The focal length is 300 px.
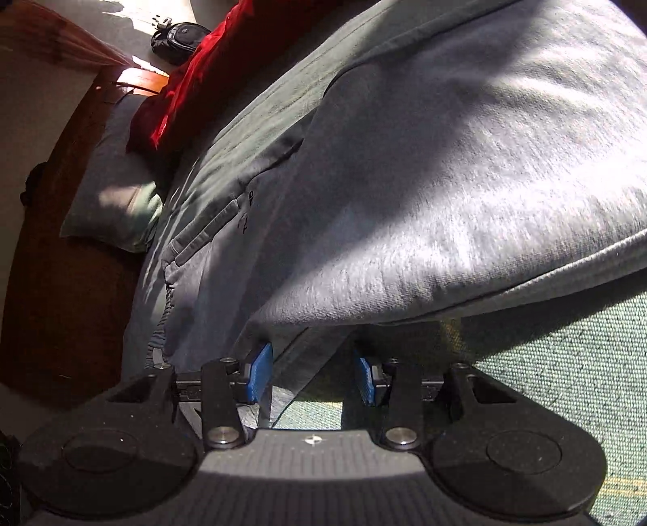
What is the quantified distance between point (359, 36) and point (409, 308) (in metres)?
0.298

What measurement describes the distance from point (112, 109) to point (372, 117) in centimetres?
133.4

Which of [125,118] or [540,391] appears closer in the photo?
[540,391]

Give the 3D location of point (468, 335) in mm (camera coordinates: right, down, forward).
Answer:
(59, 21, 102)

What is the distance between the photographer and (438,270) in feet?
0.293

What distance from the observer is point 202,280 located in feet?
1.103

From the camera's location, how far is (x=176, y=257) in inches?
15.46

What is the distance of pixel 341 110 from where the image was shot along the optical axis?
0.204 metres

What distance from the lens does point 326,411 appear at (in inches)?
5.96

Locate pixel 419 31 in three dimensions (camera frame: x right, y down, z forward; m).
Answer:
(0.079, -0.182, 0.157)

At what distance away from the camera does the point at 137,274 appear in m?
0.990

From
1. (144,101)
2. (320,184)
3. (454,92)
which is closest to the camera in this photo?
(454,92)

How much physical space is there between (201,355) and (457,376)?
0.257 meters

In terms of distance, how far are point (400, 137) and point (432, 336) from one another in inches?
4.43

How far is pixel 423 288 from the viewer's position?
0.092 metres

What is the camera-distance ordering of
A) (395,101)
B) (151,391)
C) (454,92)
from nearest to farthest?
(151,391)
(454,92)
(395,101)

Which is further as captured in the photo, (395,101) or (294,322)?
(395,101)

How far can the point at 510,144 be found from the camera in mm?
102

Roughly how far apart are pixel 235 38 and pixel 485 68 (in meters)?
0.507

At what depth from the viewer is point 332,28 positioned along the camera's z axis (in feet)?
0.985

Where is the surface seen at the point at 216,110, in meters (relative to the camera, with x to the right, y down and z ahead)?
(-0.229, -0.396, 0.606)

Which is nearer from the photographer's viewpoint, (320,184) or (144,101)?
(320,184)

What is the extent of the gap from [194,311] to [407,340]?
0.883 ft
